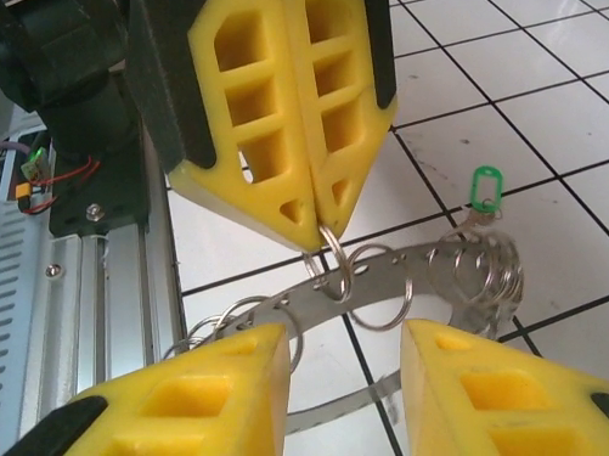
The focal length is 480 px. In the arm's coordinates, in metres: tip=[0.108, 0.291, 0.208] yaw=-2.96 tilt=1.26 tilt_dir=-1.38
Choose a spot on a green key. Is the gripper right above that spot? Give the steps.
Green key: at (484, 192)
Where the gripper would land: below the image
Gap right in the image ≈ 0.109 m
Gap up in the image ≈ 0.211 m
Image right, in the arm's axes = (cos(yaw), sin(yaw)) = (cos(-2.96), sin(-2.96)) = (-0.984, -0.181)
Image up, in the arm's axes = (-sin(yaw), cos(yaw)) = (0.181, -0.984)
Move = gap right * image right + gap up * image up = 0.109 * (-0.984, -0.181) + 0.211 * (0.181, -0.984) = (-0.069, -0.227) m
Target = tip + move = (0.108, 0.291) + (-0.069, -0.227) = (0.039, 0.064) m
Distance to move = sqrt((-0.069)^2 + (-0.227)^2) = 0.237 m
Lined up (within 0.02 m)? 0.237 >= 0.02, so no
